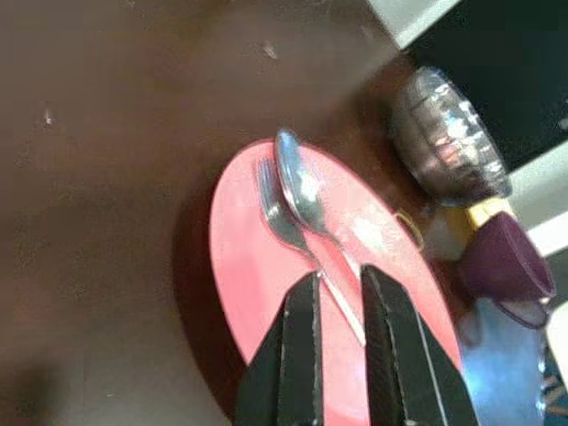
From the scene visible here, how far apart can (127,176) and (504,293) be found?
1.275 ft

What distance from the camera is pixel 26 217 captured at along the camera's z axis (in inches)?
6.10

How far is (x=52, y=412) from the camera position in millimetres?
131

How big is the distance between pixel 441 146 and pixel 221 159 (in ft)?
0.909

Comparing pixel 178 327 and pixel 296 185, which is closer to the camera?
pixel 178 327

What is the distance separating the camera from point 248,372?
0.075 m

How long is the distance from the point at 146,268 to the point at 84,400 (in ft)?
0.177

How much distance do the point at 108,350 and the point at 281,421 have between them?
10.6cm

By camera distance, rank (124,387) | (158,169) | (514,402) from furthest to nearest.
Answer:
(514,402) > (158,169) > (124,387)

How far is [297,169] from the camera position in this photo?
10.80 inches

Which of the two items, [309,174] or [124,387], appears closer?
[124,387]

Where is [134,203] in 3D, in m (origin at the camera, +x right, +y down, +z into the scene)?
(-0.063, -0.004, 0.190)

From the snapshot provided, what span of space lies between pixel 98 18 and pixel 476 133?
0.408m

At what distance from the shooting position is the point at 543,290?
1.387ft

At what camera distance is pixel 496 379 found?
1.320 ft

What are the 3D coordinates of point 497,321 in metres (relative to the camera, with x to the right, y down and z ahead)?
(0.225, 0.115, 0.461)

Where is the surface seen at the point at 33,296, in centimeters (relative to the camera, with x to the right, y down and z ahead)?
(-8.0, 2.7, 14.3)

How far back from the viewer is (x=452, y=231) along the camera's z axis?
484 mm

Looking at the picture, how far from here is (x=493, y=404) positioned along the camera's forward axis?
378 mm

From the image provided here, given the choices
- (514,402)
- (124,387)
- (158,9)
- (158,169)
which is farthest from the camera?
(514,402)

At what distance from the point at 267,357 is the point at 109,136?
156 millimetres

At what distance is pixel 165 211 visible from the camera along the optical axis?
0.199 metres

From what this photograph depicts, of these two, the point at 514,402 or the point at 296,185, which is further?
the point at 514,402
